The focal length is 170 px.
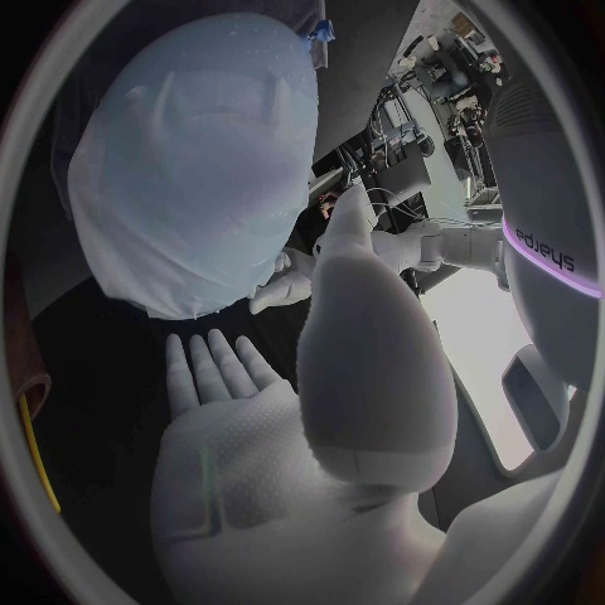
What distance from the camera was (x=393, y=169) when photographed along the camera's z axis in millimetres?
1009

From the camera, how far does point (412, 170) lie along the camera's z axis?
3.136ft

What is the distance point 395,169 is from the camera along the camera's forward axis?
3.298 ft

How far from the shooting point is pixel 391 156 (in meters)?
0.992

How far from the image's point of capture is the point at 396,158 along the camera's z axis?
3.220 feet

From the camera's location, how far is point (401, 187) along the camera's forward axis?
1019 millimetres

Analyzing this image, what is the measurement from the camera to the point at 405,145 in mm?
930
